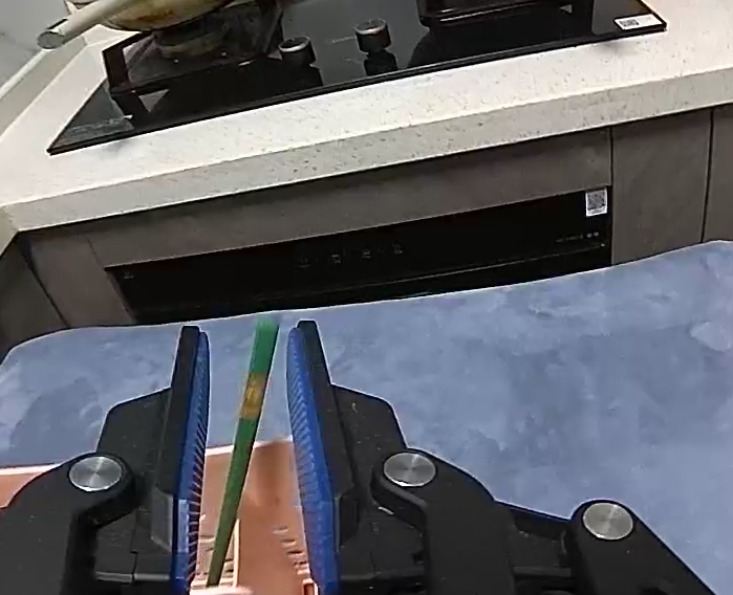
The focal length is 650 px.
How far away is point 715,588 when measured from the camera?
0.289 meters

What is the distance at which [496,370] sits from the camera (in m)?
0.434

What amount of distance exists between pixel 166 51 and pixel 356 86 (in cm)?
33.1

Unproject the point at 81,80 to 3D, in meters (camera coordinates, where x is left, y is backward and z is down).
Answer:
(0.460, -0.939, -0.349)

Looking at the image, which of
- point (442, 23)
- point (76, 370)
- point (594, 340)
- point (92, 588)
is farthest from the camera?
point (442, 23)

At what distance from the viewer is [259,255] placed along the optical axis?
72.0cm

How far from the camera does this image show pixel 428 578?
0.069 meters

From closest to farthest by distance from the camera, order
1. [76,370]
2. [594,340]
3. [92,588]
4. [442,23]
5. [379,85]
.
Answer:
[92,588] < [594,340] < [76,370] < [379,85] < [442,23]

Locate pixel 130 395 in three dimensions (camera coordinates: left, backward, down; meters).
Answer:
(0.181, -0.484, 0.081)

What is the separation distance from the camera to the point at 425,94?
627mm

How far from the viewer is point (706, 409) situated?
36.9 centimetres

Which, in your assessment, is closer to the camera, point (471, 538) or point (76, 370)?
point (471, 538)

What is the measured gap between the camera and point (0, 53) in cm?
85.7

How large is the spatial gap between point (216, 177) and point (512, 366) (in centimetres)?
36.1

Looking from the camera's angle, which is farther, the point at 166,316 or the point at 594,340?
the point at 166,316

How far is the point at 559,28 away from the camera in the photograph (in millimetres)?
662

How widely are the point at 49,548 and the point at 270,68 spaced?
0.765 metres

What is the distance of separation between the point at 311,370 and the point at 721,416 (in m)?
0.350

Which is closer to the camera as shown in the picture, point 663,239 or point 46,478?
point 46,478

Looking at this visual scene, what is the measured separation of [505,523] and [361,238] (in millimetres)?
634

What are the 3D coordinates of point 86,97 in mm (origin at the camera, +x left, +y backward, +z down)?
(412, -864, -291)

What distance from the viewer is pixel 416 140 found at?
1.977 ft

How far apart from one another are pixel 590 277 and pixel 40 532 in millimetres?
461
